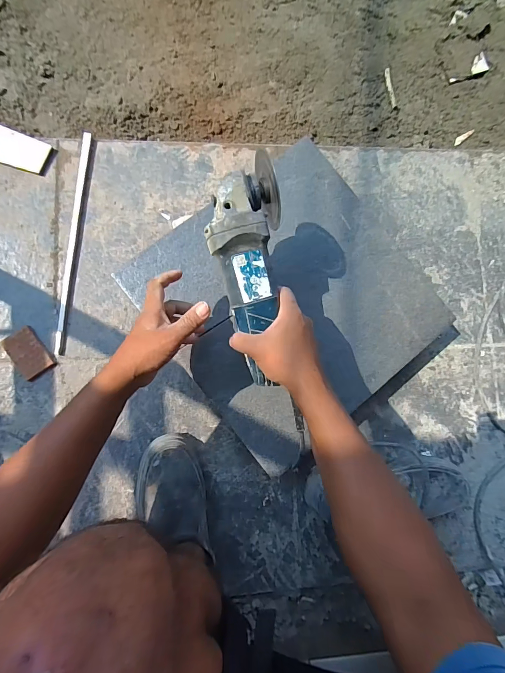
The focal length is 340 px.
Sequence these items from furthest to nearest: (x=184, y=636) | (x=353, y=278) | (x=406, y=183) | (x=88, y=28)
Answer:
(x=88, y=28) > (x=406, y=183) > (x=353, y=278) > (x=184, y=636)

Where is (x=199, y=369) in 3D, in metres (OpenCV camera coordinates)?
(-0.080, 0.050, 0.510)

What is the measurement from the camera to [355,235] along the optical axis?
559 millimetres

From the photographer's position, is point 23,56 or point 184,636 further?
point 23,56

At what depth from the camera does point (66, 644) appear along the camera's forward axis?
0.464 feet

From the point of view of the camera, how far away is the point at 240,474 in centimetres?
57.7

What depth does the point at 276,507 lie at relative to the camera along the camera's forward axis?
0.579 m

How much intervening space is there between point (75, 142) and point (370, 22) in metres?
0.723

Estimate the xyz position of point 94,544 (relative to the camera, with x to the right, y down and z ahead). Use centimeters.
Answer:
(-8.7, 11.5, 18.6)

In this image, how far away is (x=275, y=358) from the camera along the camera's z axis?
371mm

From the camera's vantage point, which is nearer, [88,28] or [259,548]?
[259,548]

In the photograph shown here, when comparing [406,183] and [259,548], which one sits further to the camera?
[406,183]

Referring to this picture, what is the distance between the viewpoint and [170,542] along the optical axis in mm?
484

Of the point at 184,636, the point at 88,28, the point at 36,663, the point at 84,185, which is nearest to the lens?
the point at 36,663

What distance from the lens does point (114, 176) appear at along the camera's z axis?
617 millimetres

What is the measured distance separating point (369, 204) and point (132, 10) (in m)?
0.692

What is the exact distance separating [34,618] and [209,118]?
31.25 inches

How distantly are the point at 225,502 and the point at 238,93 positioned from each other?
808 millimetres

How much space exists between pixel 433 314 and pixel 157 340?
1.470 ft

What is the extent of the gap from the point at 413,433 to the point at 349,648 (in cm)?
37.9

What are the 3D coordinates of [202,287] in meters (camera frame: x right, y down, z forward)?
(-0.077, -0.076, 0.524)

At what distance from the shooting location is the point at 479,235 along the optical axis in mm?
683

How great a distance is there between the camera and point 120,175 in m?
0.618
